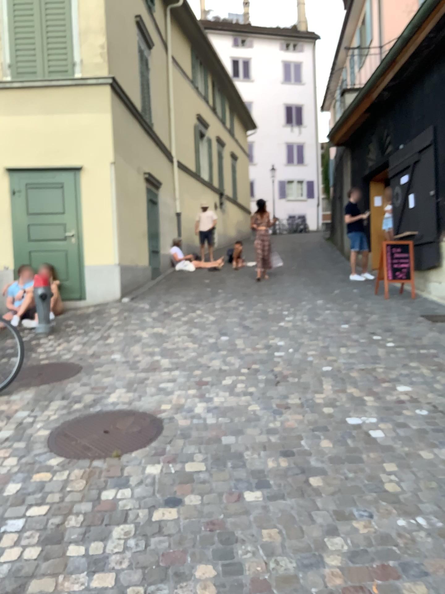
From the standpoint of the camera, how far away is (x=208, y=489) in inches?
100

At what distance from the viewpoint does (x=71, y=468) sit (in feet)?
9.18

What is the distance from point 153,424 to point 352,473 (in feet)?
4.39

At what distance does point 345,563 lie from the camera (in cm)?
198

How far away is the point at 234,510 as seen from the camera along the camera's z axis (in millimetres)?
2365

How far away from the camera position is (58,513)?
2385 mm

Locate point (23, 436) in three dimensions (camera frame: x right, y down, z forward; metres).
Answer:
(-1.28, 0.94, 3.23)

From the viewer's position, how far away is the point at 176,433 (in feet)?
10.5

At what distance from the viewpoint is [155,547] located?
2115 mm

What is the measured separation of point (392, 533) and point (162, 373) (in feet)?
8.54

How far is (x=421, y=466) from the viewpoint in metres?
2.73

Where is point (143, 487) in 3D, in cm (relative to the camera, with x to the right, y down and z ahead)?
(-40, 101, 258)

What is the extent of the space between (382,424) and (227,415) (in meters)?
1.03

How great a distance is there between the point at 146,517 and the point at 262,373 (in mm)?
2154

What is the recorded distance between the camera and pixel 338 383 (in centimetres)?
405

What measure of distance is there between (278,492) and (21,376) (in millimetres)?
2775

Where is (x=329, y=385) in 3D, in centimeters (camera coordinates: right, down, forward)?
(86, 75, 400)
